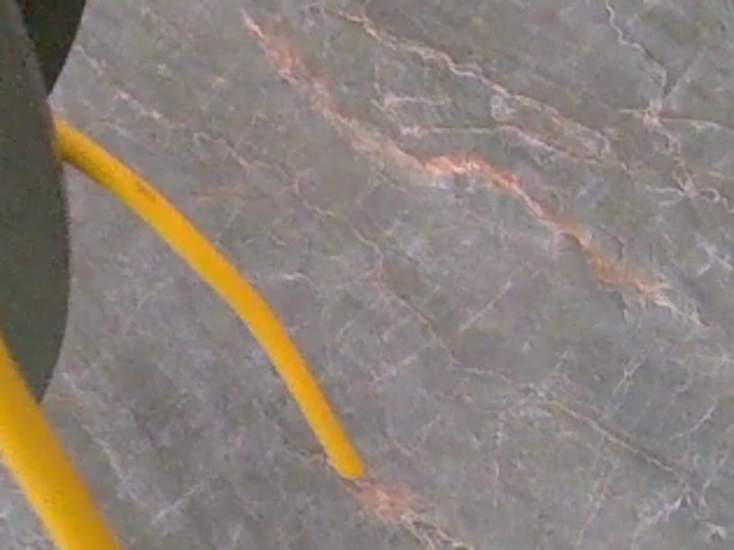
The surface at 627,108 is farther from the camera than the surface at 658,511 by 4.3 centimetres.
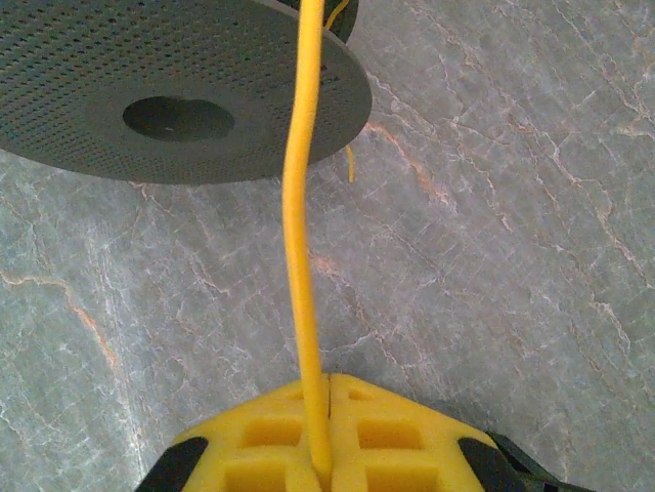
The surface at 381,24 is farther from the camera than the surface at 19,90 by 16.1 centimetres.
